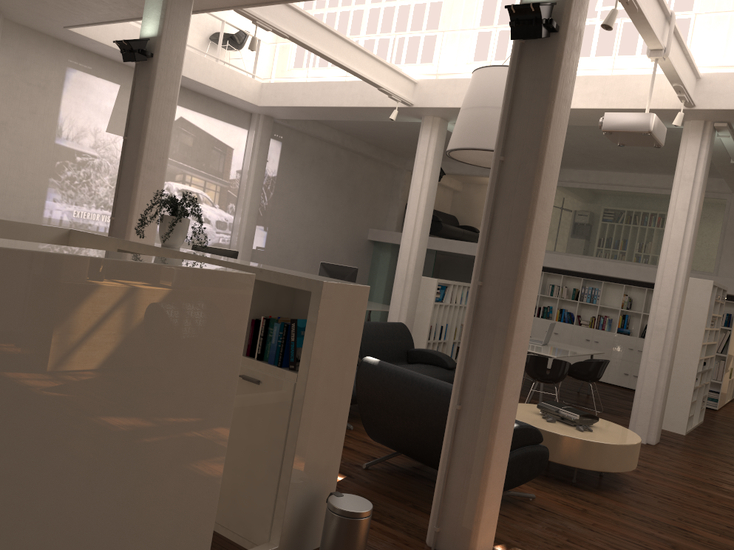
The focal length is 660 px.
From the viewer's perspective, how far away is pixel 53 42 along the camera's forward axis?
11.6 metres

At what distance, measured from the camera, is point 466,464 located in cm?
491

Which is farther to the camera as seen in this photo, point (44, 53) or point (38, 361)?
point (44, 53)

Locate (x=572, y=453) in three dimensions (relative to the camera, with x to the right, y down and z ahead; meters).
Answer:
(2.22, 1.93, 7.09)

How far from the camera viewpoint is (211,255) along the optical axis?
213 inches

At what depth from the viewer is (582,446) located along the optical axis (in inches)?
278

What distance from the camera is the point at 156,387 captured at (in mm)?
3336

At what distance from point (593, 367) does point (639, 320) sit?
535 centimetres

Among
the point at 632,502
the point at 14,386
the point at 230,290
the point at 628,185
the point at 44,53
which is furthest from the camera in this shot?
the point at 628,185

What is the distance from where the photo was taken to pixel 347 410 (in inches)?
187

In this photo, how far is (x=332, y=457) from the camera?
469 cm

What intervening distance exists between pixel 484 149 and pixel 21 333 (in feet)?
20.5

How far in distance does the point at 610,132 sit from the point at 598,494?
13.3 ft

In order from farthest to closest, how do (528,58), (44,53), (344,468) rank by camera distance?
(44,53) > (344,468) > (528,58)

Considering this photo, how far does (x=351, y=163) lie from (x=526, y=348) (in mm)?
14453

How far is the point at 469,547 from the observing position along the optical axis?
485cm

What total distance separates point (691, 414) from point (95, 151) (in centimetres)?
1203

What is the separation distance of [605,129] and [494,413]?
421 cm

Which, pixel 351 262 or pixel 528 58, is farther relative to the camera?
pixel 351 262

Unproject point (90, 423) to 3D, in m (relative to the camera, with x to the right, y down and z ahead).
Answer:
(-1.29, 0.70, 3.06)

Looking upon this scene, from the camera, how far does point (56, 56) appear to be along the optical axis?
38.2 ft

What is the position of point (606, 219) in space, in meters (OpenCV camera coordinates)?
(6.24, -1.44, 17.09)
